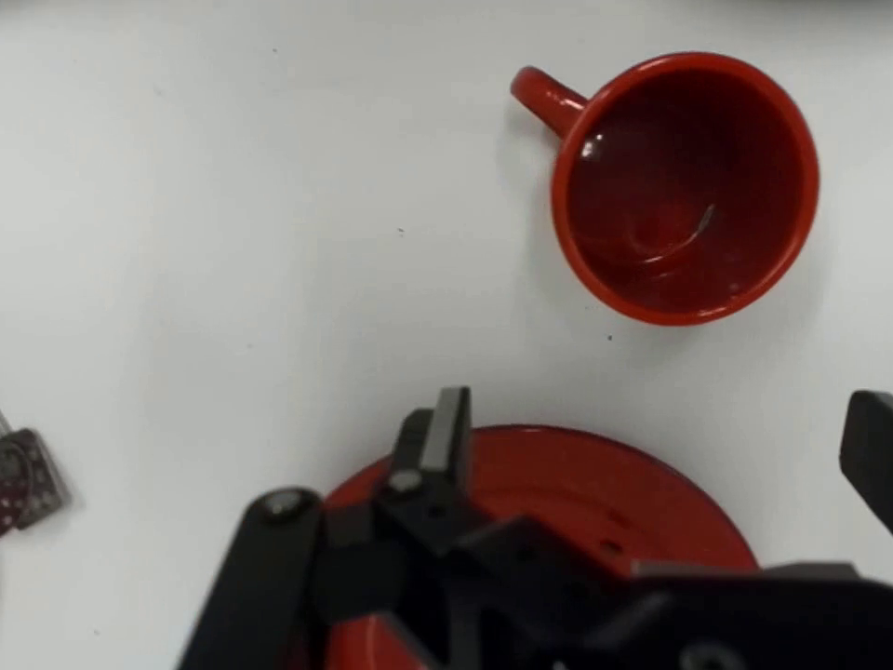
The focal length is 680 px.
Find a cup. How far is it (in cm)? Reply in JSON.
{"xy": [686, 196], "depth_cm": 30.6}
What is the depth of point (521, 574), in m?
0.088
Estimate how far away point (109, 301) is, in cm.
30.8
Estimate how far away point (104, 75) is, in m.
0.285
